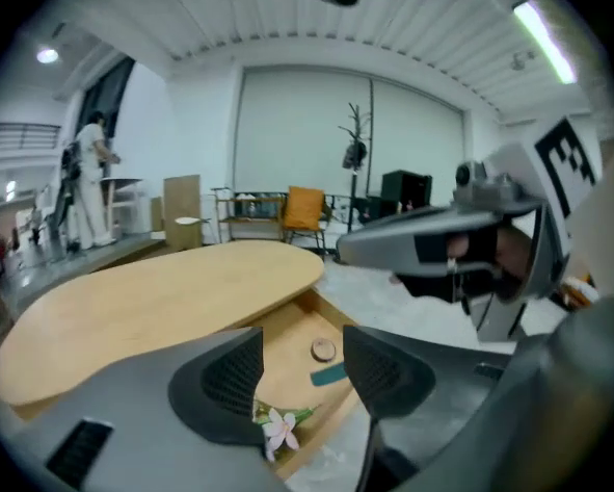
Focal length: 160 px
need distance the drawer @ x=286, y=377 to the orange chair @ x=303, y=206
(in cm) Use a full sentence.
The orange chair @ x=303, y=206 lies at a distance from the drawer @ x=286, y=377 of about 153.7 centimeters.

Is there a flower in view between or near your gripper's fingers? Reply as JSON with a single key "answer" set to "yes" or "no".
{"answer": "yes"}

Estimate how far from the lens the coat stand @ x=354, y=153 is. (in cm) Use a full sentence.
From where the picture was taken, the coat stand @ x=354, y=153 is about 144.8 centimeters away.

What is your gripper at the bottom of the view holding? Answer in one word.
Nothing

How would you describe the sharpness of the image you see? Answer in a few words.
Slightly soft and blurry

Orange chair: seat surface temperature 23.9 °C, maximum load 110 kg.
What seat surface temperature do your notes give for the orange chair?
The orange chair's seat surface temperature is given as 23.9 °C.

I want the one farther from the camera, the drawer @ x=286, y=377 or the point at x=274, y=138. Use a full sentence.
Given the drawer @ x=286, y=377 and the point at x=274, y=138, the farther one from the lens is the point at x=274, y=138.

